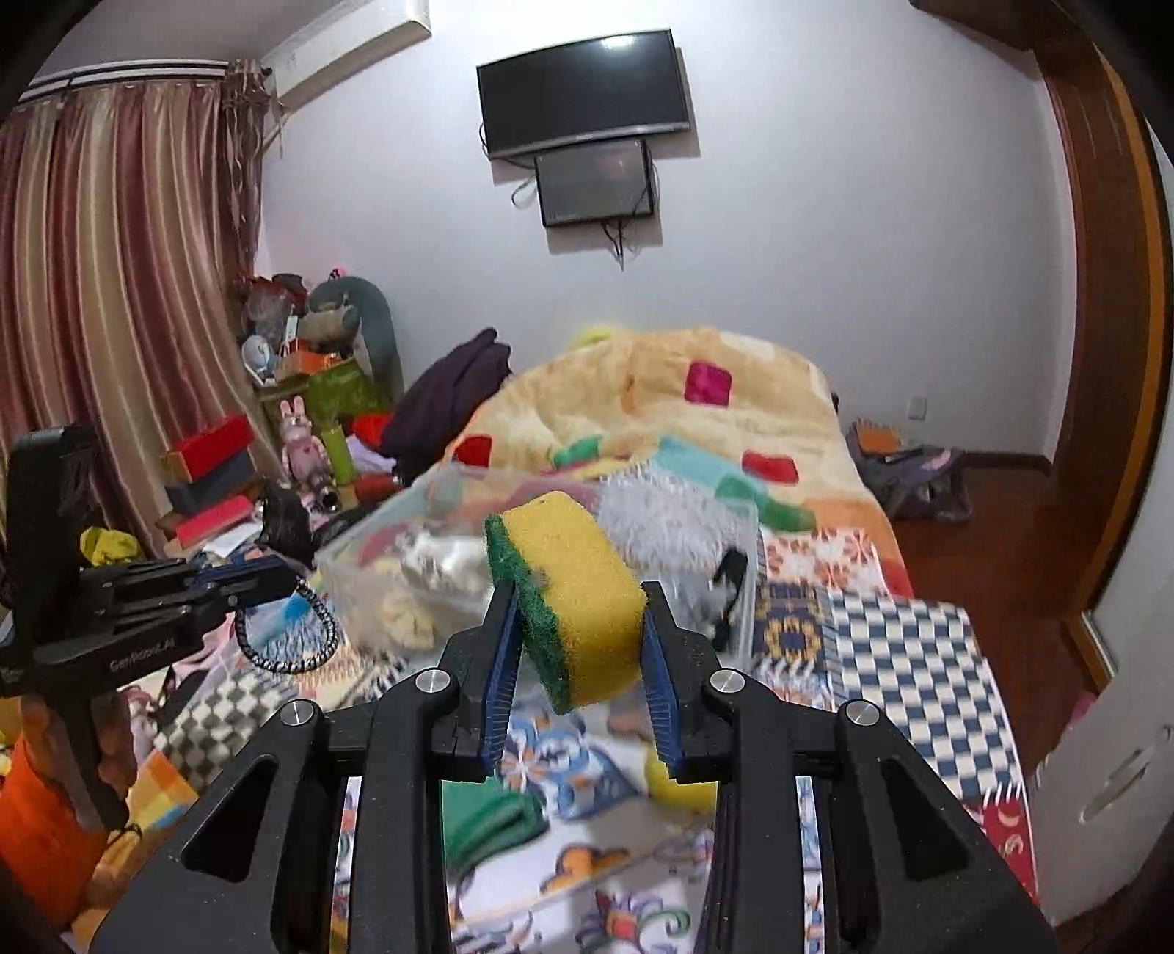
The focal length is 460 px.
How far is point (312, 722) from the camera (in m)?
0.063
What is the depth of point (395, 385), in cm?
188.4
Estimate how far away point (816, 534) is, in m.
0.454
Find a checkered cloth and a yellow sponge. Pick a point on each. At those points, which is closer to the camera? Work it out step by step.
Checkered cloth: pixel (910, 657), depth ≈ 23.5 cm
Yellow sponge: pixel (580, 604), depth ≈ 10.8 cm
Comparison: 10.8 < 23.5
Closer to the camera: yellow sponge
